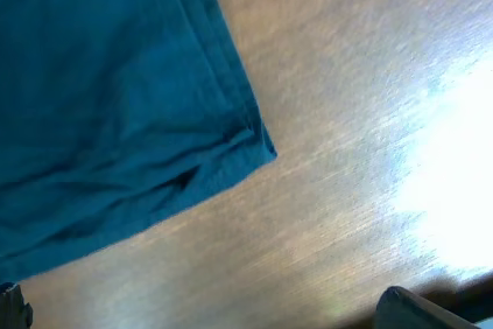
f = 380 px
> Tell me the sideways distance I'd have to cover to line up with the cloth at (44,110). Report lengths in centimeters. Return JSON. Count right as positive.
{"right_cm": -11}
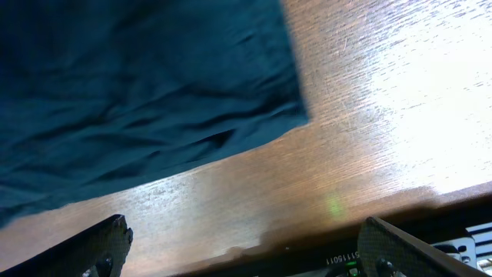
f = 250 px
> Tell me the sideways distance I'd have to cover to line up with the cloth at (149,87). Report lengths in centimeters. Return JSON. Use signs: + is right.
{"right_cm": -7}
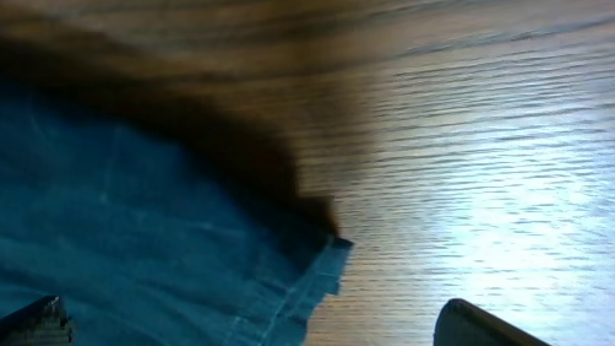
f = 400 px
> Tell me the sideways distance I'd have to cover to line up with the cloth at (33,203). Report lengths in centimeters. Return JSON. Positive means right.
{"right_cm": -8}
